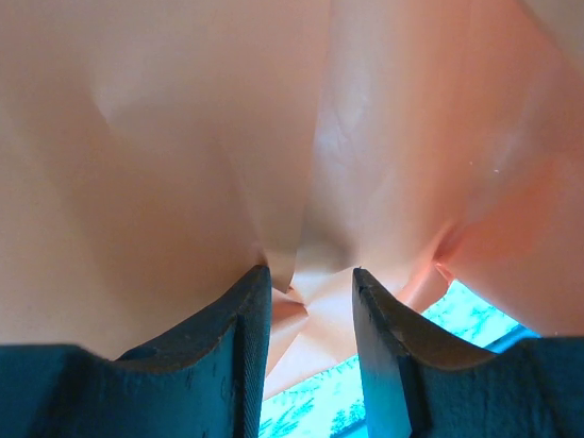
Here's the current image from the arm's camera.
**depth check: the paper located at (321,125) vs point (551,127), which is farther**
point (551,127)

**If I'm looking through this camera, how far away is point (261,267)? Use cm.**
14.1 cm

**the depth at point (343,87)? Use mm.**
121 mm

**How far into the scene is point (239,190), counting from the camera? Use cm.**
12.7 cm

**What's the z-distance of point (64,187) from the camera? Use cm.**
10.6 cm

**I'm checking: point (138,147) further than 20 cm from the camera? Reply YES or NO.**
NO

